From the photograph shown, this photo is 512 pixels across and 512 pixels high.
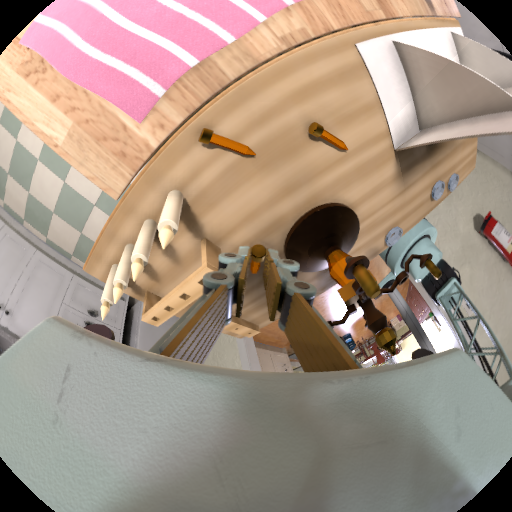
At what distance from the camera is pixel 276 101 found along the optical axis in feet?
0.595

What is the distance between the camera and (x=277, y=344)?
3.311 m

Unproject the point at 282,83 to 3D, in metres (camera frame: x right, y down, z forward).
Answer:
(0.031, -0.202, 0.166)

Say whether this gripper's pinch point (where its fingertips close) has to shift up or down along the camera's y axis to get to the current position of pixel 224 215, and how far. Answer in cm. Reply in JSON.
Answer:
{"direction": "up", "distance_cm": 7.1}

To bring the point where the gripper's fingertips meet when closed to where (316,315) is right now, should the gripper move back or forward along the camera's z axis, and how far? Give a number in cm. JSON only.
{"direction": "back", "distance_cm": 10.6}

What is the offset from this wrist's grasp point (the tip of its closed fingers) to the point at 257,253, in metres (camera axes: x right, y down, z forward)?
(0.000, -0.015, 0.012)

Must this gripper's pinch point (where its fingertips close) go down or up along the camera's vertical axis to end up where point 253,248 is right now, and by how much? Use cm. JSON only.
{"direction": "up", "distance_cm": 2.1}

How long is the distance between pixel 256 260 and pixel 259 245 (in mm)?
17

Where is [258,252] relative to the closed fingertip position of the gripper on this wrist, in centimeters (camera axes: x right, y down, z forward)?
(0.1, -1.6, 1.3)

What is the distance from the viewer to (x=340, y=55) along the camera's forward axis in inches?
5.45

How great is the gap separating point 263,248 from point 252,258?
0.016 metres

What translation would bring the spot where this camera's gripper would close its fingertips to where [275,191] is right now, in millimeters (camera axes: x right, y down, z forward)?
(27, -105, 69)

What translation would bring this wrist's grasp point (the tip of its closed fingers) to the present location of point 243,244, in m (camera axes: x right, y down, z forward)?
(-0.022, -0.031, 0.123)

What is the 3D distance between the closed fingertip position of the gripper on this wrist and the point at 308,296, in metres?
0.089

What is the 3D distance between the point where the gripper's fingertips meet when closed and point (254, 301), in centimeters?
26.4

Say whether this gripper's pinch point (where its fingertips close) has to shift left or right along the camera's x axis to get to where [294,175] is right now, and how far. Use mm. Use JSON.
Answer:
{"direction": "right", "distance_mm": 53}

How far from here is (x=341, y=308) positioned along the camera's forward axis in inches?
114.72

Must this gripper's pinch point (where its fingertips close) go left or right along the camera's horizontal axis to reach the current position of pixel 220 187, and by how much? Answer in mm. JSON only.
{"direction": "left", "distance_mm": 48}

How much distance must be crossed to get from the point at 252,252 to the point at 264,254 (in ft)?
0.043

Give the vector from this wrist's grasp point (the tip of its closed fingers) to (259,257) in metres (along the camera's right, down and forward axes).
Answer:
(0.002, -0.011, 0.011)
